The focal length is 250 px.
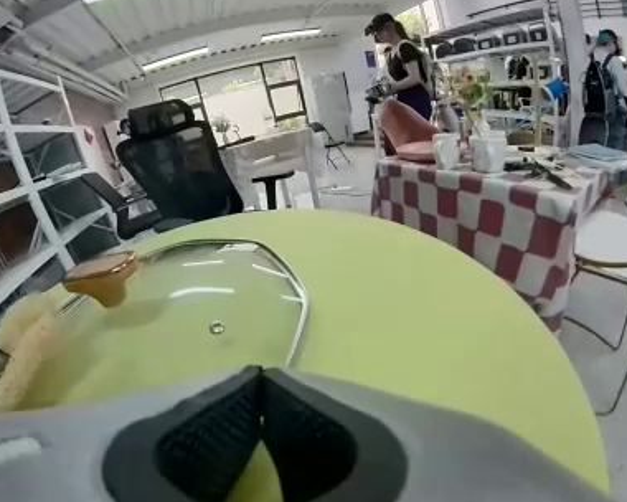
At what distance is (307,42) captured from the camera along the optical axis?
4.475 meters

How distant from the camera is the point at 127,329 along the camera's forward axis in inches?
7.36

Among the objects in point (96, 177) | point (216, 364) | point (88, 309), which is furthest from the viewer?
point (96, 177)

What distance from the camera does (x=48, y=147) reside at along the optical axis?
1426 mm

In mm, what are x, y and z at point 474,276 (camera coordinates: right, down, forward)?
(132, 21, 195)

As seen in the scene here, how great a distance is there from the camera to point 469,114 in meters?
0.755

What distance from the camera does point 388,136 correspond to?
1374 millimetres

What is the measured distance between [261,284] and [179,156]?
3.770 feet

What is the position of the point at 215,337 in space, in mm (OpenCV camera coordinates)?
(-73, 67, 174)

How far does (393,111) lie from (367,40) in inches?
217.73

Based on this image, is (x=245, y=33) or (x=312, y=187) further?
(x=245, y=33)

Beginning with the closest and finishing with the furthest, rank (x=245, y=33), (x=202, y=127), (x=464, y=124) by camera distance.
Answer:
(x=464, y=124)
(x=202, y=127)
(x=245, y=33)

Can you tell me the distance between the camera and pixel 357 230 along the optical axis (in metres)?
0.294

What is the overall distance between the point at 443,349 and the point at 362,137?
6242 mm

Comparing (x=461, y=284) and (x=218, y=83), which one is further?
(x=218, y=83)

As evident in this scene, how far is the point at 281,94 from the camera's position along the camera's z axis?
15.753 feet

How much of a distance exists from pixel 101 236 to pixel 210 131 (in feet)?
6.176

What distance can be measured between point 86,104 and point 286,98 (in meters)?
3.935

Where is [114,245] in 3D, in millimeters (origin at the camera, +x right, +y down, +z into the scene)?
(-2061, -51, 2084)

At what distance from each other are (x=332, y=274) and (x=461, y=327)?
0.110 meters

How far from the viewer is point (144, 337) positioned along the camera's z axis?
0.177 m

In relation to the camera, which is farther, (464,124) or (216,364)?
(464,124)

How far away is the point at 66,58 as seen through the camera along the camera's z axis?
6.199 ft
